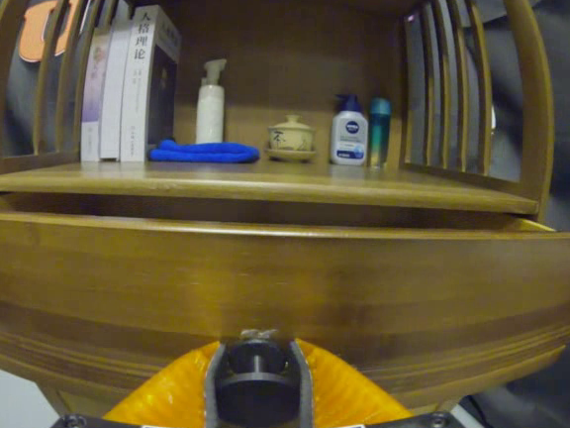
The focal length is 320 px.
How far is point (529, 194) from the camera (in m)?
0.226
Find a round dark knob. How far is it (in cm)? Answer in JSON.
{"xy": [255, 384], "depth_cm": 10.2}
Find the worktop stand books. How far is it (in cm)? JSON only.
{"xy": [129, 89], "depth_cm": 37.1}
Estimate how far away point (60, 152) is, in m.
0.358
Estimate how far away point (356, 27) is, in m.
0.484
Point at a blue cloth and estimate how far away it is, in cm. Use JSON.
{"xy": [203, 152], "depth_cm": 40.6}
